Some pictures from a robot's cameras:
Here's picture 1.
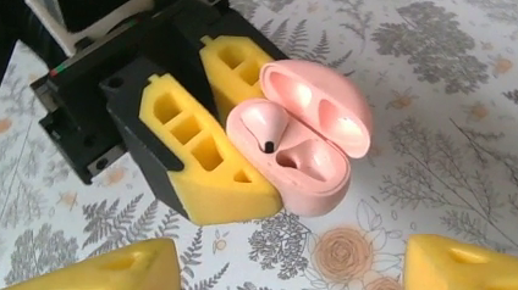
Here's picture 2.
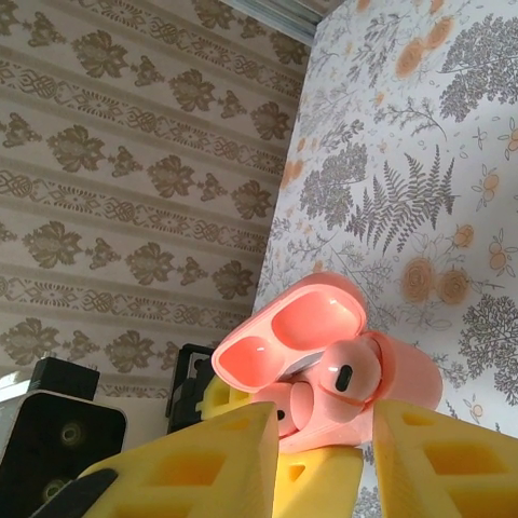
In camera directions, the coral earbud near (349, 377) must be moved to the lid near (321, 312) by 0.7 centimetres to the left, 1.3 centimetres up and 1.6 centimetres forward.
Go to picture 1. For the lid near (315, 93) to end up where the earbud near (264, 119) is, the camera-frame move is 1.7 centimetres to the left, 0.9 centimetres down and 0.1 centimetres forward.
